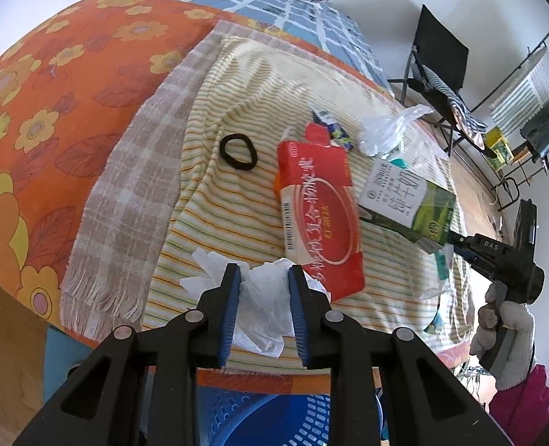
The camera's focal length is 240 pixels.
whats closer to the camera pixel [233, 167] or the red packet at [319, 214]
The red packet at [319, 214].

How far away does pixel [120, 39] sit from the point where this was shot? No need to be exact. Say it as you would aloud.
Twenty-four centimetres.

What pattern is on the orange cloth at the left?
Yellow flowers

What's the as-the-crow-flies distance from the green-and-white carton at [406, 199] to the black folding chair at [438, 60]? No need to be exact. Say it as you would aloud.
One hundred sixty-three centimetres.

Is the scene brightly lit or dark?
Brightly lit

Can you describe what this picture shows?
A black gripper is over a table covered with striped and floral cloths, where a red package, a green and white box, a black ring and crumpled white material are lying, with another gripper at the right.

